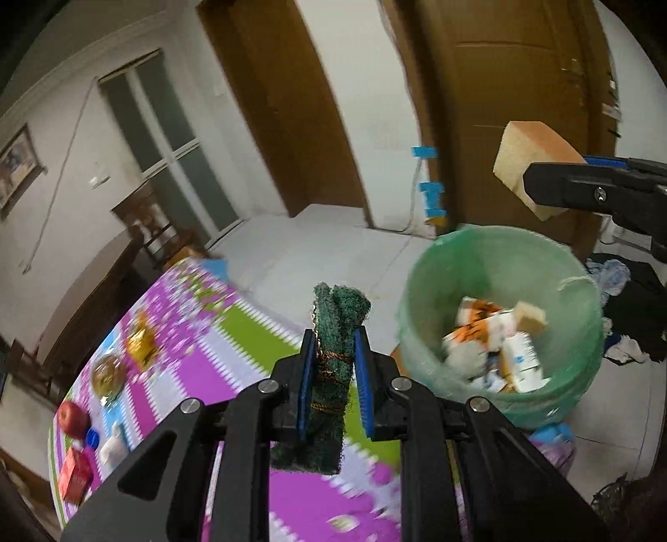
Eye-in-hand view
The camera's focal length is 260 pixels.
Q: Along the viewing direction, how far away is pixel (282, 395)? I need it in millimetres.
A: 74 mm
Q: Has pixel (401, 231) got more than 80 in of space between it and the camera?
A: nope
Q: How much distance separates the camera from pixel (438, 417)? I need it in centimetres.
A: 5.8 cm
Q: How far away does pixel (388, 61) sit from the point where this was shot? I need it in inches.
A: 32.7 in
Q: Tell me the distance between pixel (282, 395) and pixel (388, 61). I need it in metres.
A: 1.287 m
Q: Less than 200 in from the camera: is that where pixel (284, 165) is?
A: yep
